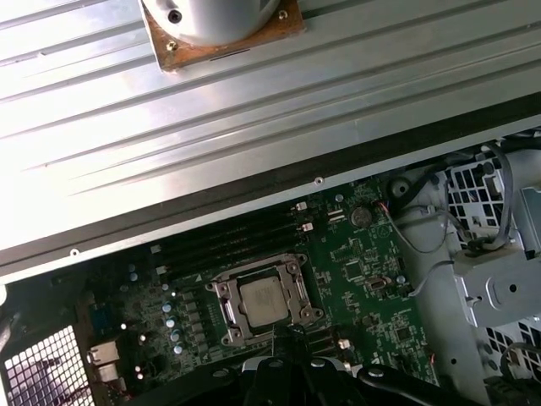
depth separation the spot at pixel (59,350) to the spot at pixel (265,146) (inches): 3.3
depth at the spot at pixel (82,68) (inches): 13.9
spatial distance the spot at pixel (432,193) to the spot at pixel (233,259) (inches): 8.5
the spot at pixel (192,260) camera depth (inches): 12.8
